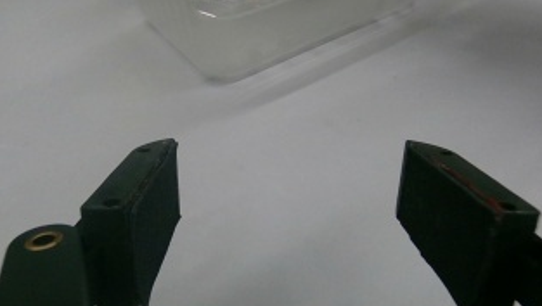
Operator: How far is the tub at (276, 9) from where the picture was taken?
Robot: about 23.2 cm
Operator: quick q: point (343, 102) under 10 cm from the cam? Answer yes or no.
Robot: no
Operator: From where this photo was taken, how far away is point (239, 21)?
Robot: about 22.1 cm
